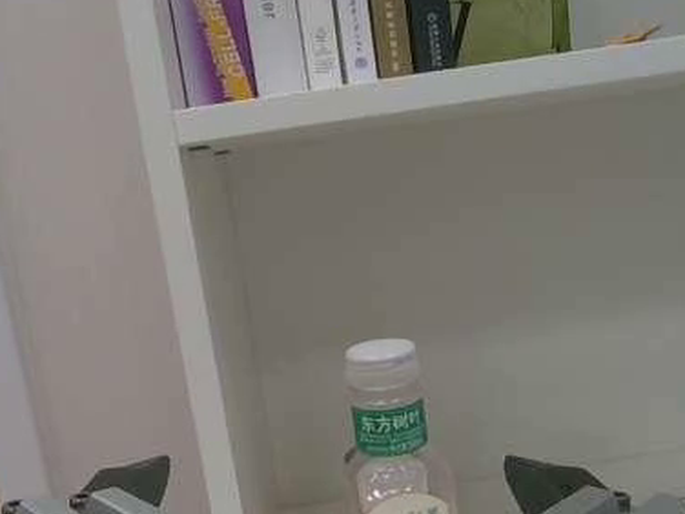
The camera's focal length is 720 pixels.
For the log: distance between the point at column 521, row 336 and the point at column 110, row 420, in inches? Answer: About 15.0 in apart.
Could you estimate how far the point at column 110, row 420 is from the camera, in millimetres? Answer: About 641 mm.
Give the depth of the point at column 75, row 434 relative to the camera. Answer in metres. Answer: It's about 0.642 m away.
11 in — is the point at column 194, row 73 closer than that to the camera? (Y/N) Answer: N.
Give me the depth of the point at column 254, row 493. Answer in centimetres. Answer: Approximately 47.5 cm.
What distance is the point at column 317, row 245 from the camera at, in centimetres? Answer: The camera is 62.4 cm from the point at column 317, row 245.
